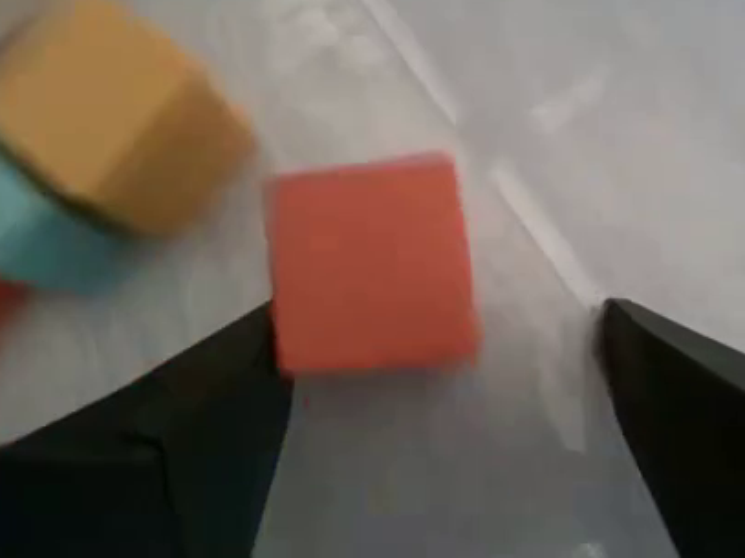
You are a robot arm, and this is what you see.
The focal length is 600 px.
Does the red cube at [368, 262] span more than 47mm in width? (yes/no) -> no
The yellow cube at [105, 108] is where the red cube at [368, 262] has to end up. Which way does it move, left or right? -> left
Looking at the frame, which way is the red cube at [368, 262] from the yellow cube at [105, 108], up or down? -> down
